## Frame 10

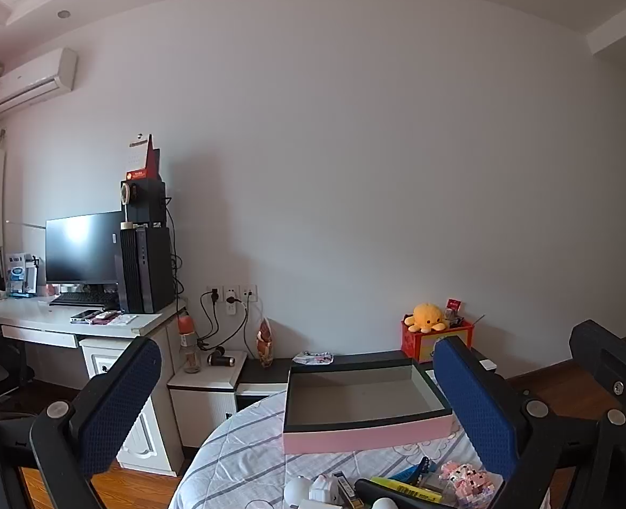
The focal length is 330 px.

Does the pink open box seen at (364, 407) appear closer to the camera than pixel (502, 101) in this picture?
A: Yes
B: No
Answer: A
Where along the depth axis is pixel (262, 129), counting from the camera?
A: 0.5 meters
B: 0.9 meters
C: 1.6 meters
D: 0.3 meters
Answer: C
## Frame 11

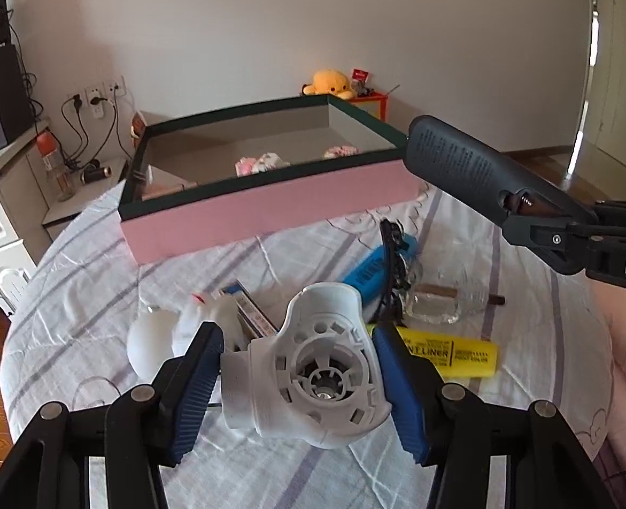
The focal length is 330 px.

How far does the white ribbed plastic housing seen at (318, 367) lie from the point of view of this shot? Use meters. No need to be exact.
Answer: 0.1 meters.
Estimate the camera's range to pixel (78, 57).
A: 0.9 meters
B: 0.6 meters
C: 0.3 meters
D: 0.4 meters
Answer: A
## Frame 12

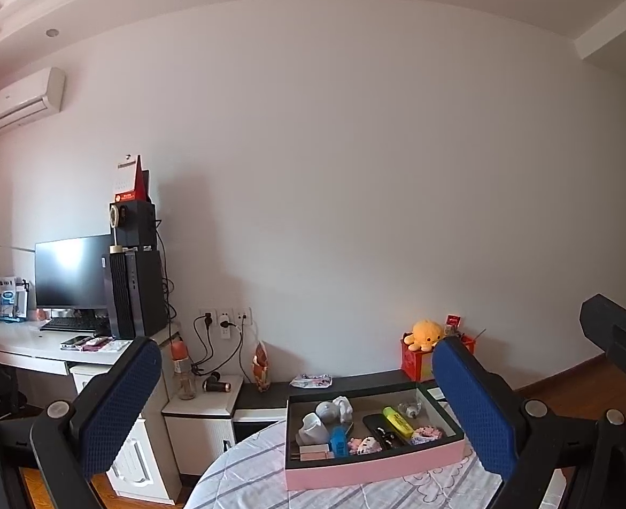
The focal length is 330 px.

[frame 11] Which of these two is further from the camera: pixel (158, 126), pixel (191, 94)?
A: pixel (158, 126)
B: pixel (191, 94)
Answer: B
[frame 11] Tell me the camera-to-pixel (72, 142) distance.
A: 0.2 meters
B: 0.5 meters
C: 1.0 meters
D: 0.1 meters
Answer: C
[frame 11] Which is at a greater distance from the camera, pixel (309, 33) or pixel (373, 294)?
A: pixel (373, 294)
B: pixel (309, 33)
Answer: B
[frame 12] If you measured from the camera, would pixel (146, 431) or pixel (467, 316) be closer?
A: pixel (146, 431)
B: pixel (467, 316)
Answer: A
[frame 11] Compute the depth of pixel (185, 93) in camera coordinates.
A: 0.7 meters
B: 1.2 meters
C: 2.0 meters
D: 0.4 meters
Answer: B
